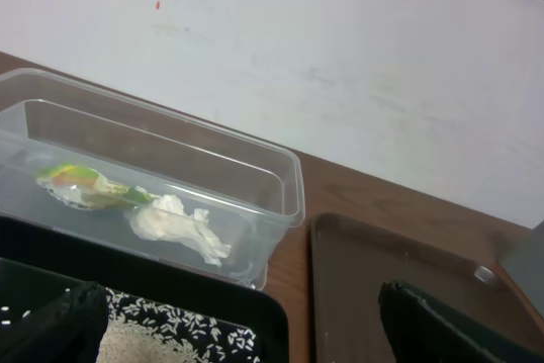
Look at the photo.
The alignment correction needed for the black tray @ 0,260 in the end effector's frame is 7.9 in left and 4.2 in down.
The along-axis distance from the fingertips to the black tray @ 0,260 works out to 5.6 in.
